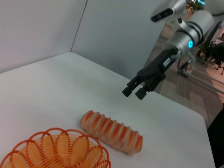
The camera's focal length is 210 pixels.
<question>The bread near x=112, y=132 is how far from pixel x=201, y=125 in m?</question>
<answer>Approximately 0.403 meters.</answer>
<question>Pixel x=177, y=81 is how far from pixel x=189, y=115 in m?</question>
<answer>Approximately 2.887 meters.</answer>
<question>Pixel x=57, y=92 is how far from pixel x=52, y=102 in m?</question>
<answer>Approximately 0.058 meters.</answer>
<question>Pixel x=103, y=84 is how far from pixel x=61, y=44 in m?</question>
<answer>Approximately 0.215 meters.</answer>
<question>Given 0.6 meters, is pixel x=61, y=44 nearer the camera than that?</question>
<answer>Nope.</answer>
